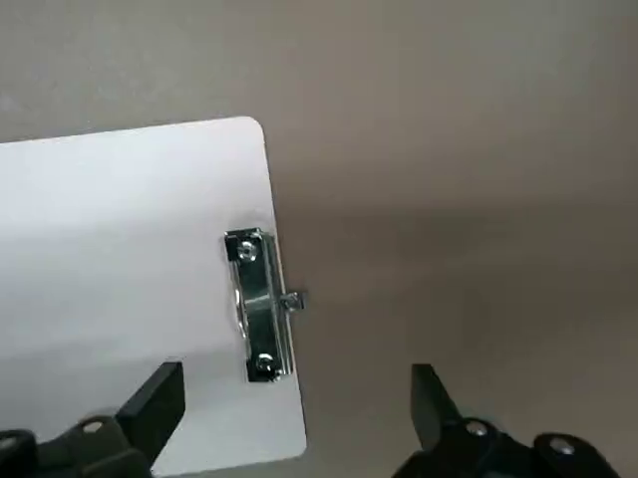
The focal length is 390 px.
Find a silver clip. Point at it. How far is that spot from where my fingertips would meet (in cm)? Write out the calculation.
Where the fingertips would meet: pixel (300, 369), depth ≈ 15.6 cm
Silver clip: pixel (262, 303), depth ≈ 23.0 cm
Forward = object depth - fingertip depth = 23.0 - 15.6 = 7.4 cm
Right of the fingertips ≈ -2.6 cm
Down from the fingertips ≈ -1.6 cm
Total distance = √(forward² + right² + down²) = √(7.4² + (-2.6)² + (-1.6)²) = 8.0 cm
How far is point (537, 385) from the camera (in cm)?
27.2
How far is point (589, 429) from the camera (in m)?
0.29
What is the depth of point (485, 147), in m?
0.23
